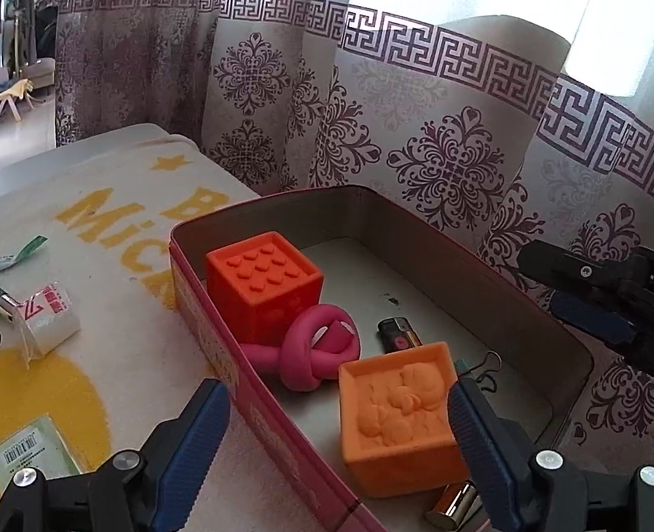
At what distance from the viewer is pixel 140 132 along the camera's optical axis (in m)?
0.531

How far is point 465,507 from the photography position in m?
0.150

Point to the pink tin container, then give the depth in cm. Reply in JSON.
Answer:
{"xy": [271, 423], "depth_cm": 15.7}

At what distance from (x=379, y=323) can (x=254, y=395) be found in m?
0.121

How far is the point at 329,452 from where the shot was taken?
0.619 feet

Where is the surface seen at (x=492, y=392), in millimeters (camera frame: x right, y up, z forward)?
(114, -87, 232)

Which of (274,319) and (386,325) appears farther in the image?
(386,325)

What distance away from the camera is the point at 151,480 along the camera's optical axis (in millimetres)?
65

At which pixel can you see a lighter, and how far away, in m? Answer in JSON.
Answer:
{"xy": [398, 334], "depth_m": 0.251}

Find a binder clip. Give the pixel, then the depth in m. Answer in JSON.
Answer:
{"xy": [487, 365], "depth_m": 0.252}

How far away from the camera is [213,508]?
15.4 centimetres

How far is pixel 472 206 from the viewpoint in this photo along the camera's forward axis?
382 mm

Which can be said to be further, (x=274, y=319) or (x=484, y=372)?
(x=484, y=372)

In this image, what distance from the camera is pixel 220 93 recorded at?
57.8cm

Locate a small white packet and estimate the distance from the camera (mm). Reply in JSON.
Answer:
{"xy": [50, 319], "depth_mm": 193}

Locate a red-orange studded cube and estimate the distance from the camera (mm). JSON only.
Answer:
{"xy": [263, 291], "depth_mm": 210}

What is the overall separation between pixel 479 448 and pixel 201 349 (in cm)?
19.4

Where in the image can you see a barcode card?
[31,457]

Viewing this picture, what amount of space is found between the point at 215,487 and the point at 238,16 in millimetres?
600

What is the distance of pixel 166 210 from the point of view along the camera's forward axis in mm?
354

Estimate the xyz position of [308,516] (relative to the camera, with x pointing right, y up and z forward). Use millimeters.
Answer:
(-10, -124, 159)

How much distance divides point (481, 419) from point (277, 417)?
0.302 ft

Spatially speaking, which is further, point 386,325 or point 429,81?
point 429,81
